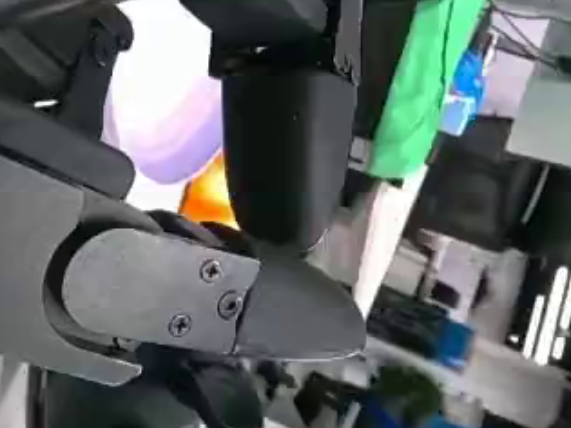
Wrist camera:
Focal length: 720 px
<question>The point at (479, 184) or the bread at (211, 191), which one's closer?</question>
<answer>the bread at (211, 191)</answer>
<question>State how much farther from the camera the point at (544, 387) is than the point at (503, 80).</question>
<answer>The gap is 8.3 feet.</answer>
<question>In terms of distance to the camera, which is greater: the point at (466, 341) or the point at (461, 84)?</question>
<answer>The farther one is the point at (466, 341).</answer>
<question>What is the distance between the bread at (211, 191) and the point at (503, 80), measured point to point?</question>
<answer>Looks like 6.5 feet.</answer>
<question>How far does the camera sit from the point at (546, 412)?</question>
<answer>The camera is 15.5 feet from the point at (546, 412).</answer>
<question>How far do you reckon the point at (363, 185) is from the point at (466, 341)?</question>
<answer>Approximately 12.7 feet.</answer>
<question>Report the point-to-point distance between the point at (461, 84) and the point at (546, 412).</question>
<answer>13.5 feet or so.</answer>
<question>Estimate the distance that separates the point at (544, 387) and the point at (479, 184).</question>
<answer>Estimated: 11.7 feet.</answer>
